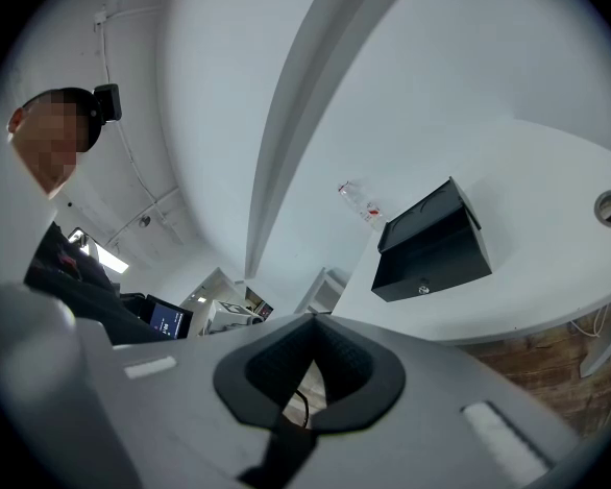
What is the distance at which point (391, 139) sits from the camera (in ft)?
1.584

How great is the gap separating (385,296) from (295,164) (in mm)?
773

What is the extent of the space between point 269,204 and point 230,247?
3.622 feet

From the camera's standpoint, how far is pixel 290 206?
105.0 cm

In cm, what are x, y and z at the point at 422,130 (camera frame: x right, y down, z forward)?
(41.3, -40.4, 39.8)

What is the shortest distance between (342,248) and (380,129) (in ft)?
2.372

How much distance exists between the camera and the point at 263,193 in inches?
40.75

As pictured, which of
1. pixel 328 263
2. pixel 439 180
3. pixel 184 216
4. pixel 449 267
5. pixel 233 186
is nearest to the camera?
pixel 449 267

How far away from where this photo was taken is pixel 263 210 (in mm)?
1214

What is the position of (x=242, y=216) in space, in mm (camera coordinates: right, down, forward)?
(-503, -221, 1202)

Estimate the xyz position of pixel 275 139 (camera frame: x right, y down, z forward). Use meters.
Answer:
(-0.153, -0.522, 0.690)

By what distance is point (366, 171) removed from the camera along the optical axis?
629 millimetres

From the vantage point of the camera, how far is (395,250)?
0.369 m

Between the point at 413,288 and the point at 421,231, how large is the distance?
12.7cm

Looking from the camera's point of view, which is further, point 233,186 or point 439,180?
point 233,186

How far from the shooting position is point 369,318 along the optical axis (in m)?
0.354

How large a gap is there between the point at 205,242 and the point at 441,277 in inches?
137.89

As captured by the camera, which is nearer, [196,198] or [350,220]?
[350,220]

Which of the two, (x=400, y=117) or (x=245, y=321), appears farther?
(x=400, y=117)

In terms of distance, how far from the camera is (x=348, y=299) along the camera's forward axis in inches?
20.26

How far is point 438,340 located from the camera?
0.168 meters

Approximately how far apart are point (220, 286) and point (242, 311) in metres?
4.581

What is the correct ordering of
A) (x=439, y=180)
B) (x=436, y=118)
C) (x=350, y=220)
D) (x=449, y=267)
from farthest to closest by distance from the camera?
(x=350, y=220), (x=439, y=180), (x=436, y=118), (x=449, y=267)
